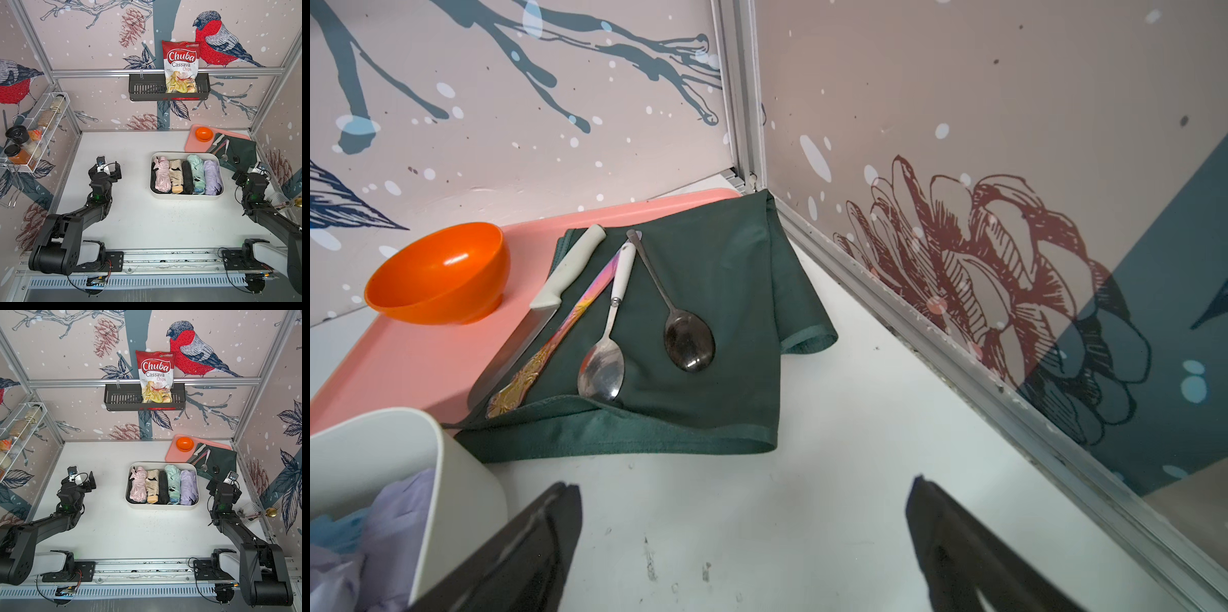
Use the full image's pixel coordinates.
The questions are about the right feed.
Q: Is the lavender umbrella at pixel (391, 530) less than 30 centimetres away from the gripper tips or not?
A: Yes.
